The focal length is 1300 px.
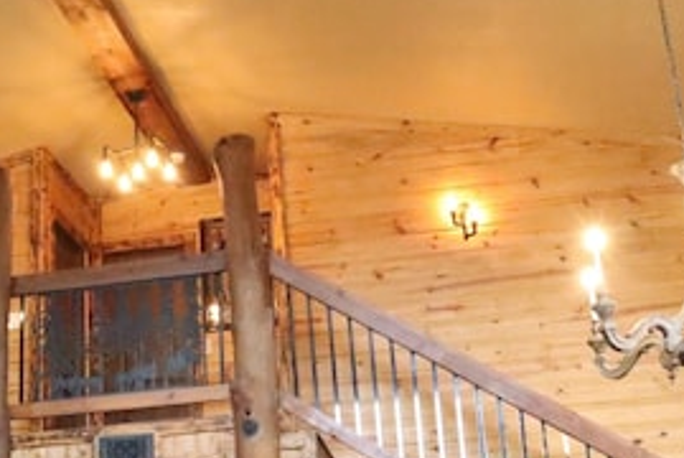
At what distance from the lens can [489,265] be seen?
909 cm

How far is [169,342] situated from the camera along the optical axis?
7632 millimetres

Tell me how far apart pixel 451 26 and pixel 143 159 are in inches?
98.0

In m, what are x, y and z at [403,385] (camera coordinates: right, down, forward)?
(0.40, 1.05, 8.74)

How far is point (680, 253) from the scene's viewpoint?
28.8 feet

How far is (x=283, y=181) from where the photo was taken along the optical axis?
31.4 feet

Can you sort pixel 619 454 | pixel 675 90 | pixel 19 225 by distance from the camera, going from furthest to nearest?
pixel 19 225 → pixel 675 90 → pixel 619 454

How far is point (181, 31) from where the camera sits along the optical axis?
850 centimetres

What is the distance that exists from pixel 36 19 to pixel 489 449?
4064 millimetres

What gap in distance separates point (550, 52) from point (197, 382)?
9.55 feet

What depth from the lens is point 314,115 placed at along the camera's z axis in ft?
31.8

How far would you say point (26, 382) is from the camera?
8905 millimetres

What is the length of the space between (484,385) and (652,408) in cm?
195

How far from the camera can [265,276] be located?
7.28m

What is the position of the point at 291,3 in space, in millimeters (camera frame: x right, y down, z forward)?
(-314, -1364, 7911)

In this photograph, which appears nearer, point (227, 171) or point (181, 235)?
point (227, 171)

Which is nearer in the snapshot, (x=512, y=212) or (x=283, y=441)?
(x=283, y=441)

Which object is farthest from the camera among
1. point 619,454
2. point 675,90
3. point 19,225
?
point 19,225

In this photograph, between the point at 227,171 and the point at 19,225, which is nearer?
the point at 227,171

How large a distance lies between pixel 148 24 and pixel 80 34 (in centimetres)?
51

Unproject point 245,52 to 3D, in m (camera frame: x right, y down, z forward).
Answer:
(-0.65, -1.19, 8.74)

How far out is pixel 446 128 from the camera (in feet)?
31.2

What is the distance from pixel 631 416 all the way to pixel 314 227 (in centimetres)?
254
